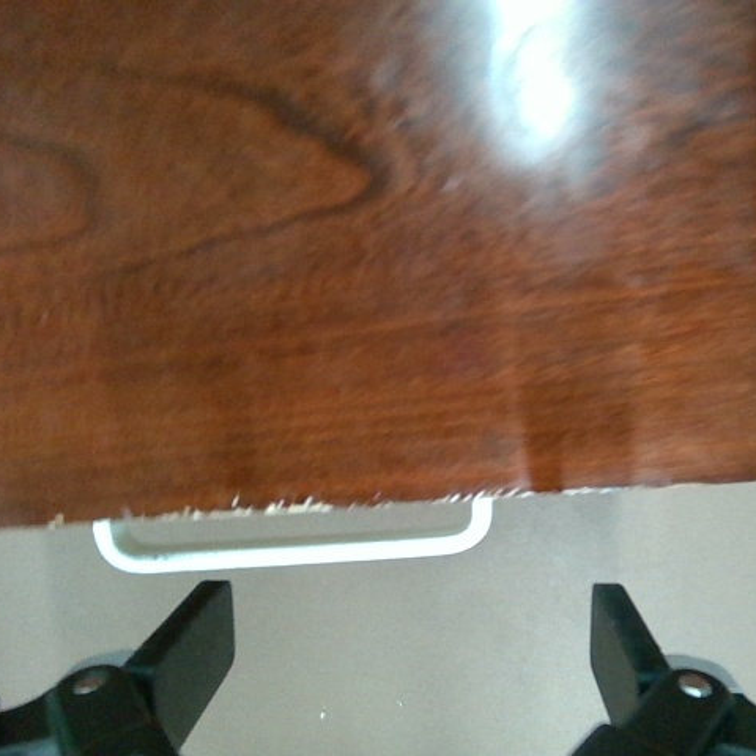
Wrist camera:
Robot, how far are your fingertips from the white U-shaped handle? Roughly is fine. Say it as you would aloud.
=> Sixteen centimetres.
